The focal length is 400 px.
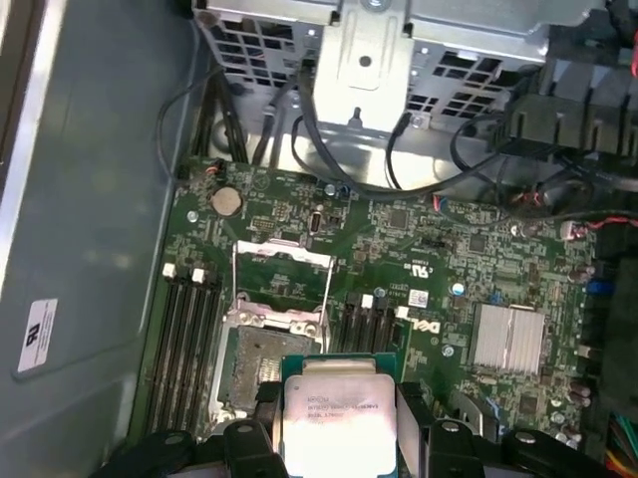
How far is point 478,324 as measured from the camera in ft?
0.88

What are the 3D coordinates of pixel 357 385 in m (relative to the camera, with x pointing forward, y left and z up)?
(0.154, -0.016, -0.055)

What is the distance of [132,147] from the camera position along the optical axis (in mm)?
222

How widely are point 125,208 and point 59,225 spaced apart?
0.06 meters

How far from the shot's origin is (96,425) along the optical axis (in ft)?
0.79

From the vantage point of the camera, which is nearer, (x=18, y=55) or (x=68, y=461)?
(x=18, y=55)

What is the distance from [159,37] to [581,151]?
0.25 meters

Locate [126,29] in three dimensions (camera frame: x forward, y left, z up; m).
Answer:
(0.195, 0.095, 0.107)

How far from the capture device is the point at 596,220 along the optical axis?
27.8cm

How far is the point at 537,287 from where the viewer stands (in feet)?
0.91

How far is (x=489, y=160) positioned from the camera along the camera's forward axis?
0.866 feet

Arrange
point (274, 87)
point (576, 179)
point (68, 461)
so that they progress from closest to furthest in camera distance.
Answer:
1. point (68, 461)
2. point (576, 179)
3. point (274, 87)

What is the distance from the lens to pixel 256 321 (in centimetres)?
27.2

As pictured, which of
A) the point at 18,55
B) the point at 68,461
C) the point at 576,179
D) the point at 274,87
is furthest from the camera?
the point at 274,87

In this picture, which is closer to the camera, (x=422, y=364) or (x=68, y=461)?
(x=68, y=461)

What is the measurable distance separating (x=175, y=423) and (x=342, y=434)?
0.561ft

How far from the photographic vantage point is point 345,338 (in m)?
0.27

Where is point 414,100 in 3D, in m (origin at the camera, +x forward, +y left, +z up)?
(0.277, -0.069, 0.101)

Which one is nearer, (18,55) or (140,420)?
(18,55)

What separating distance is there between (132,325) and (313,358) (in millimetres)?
155

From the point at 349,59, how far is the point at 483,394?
0.772ft

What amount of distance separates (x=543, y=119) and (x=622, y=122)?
1.74 inches

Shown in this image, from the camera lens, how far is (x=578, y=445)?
0.27 metres
